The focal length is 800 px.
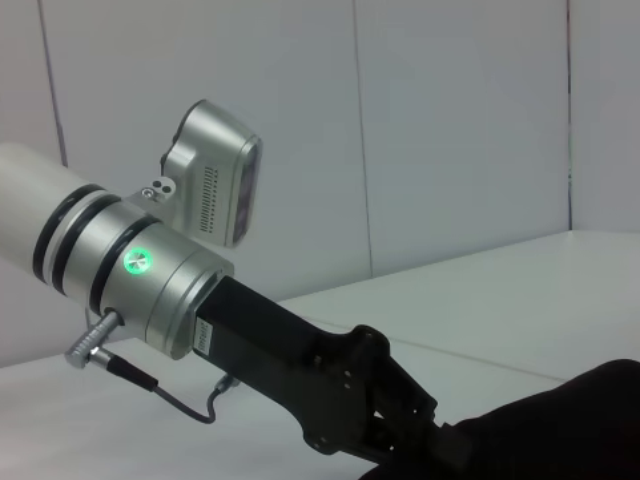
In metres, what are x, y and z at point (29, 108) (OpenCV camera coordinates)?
(-0.280, -0.127, 0.786)

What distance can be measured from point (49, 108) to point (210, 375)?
316 millimetres

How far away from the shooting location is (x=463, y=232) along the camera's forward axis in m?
1.15

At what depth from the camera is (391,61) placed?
3.407ft

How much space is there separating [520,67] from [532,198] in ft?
0.64

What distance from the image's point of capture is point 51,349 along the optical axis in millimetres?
817

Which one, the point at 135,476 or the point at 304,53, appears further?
the point at 304,53

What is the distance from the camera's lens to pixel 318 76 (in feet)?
3.20

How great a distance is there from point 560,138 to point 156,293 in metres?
0.97

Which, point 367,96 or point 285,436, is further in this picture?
point 367,96

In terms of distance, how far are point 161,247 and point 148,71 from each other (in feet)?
1.60

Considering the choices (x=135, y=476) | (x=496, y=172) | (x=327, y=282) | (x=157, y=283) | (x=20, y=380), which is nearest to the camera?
(x=157, y=283)

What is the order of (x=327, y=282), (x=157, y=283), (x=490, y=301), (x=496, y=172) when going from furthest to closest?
(x=496, y=172) → (x=327, y=282) → (x=490, y=301) → (x=157, y=283)

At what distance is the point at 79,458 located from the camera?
54.0cm

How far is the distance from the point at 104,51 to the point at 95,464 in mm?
456

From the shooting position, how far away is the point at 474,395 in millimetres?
589

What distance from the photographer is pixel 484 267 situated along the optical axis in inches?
41.56

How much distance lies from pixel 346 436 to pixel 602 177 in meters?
0.94

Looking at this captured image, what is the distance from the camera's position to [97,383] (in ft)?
2.31

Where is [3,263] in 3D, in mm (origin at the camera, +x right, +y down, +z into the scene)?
(-308, 24, 785)

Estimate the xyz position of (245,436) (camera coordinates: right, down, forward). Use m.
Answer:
(-0.051, 0.135, 0.549)

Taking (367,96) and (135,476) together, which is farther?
(367,96)

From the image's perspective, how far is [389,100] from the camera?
3.420ft
